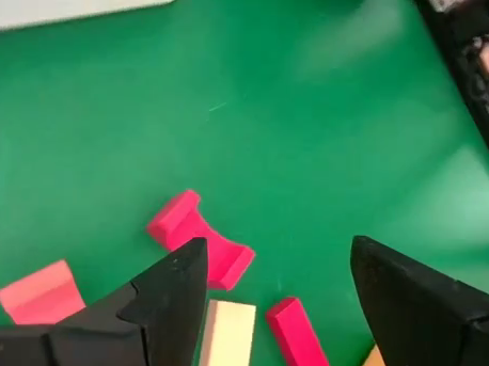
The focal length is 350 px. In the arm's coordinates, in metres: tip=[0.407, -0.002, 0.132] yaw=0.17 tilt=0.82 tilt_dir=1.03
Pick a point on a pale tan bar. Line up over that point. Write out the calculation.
Pale tan bar: at (225, 340)
Where the gripper would land: (147, 267)
Offset right in the picture ≈ 0.051 m
Offset up in the picture ≈ -0.045 m
Picture right, in the arm's axes = (cos(yaw), sin(yaw)) = (cos(0.17), sin(0.17)) = (0.986, 0.169)
Picture up, in the arm's axes = (-sin(yaw), cos(yaw)) = (-0.169, 0.986)
Move = offset right * picture right + offset up * picture up = 0.051 * (0.986, 0.169) + (-0.045) * (-0.169, 0.986) = (0.058, -0.036) m
Goal = tip + move = (0.407, -0.002) + (0.058, -0.036) = (0.465, -0.038) m
Distance to move = sqrt(0.058^2 + (-0.036)^2) = 0.068 m
Lined up before the move (within 0.02 m)? 0.068 >= 0.02, so no
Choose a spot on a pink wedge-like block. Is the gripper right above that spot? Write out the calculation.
Pink wedge-like block: at (36, 292)
Where the gripper would land: (147, 267)
Offset right in the picture ≈ -0.058 m
Offset up in the picture ≈ -0.013 m
Picture right, in the arm's axes = (cos(yaw), sin(yaw)) = (cos(0.17), sin(0.17)) = (0.986, 0.169)
Picture up, in the arm's axes = (-sin(yaw), cos(yaw)) = (-0.169, 0.986)
Move = offset right * picture right + offset up * picture up = -0.058 * (0.986, 0.169) + (-0.013) * (-0.169, 0.986) = (-0.055, -0.023) m
Goal = tip + move = (0.407, -0.002) + (-0.055, -0.023) = (0.352, -0.025) m
Distance to move = sqrt((-0.055)^2 + (-0.023)^2) = 0.060 m
Lined up (within 0.02 m)? 0.060 >= 0.02, so no
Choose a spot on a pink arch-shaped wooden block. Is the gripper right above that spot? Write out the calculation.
Pink arch-shaped wooden block: at (218, 254)
Where the gripper would land: (147, 267)
Offset right in the picture ≈ 0.041 m
Offset up in the picture ≈ 0.008 m
Picture right, in the arm's axes = (cos(yaw), sin(yaw)) = (cos(0.17), sin(0.17)) = (0.986, 0.169)
Picture up, in the arm's axes = (-sin(yaw), cos(yaw)) = (-0.169, 0.986)
Move = offset right * picture right + offset up * picture up = 0.041 * (0.986, 0.169) + 0.008 * (-0.169, 0.986) = (0.039, 0.015) m
Goal = tip + move = (0.407, -0.002) + (0.039, 0.015) = (0.446, 0.013) m
Distance to move = sqrt(0.039^2 + 0.015^2) = 0.042 m
Lined up (within 0.02 m)? 0.042 >= 0.02, so no
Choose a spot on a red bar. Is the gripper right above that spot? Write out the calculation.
Red bar: at (299, 340)
Where the gripper would land: (147, 267)
Offset right in the picture ≈ 0.109 m
Offset up in the picture ≈ -0.050 m
Picture right, in the arm's axes = (cos(yaw), sin(yaw)) = (cos(0.17), sin(0.17)) = (0.986, 0.169)
Picture up, in the arm's axes = (-sin(yaw), cos(yaw)) = (-0.169, 0.986)
Move = offset right * picture right + offset up * picture up = 0.109 * (0.986, 0.169) + (-0.050) * (-0.169, 0.986) = (0.116, -0.031) m
Goal = tip + move = (0.407, -0.002) + (0.116, -0.031) = (0.523, -0.033) m
Distance to move = sqrt(0.116^2 + (-0.031)^2) = 0.120 m
Lined up (within 0.02 m)? 0.120 >= 0.02, so no
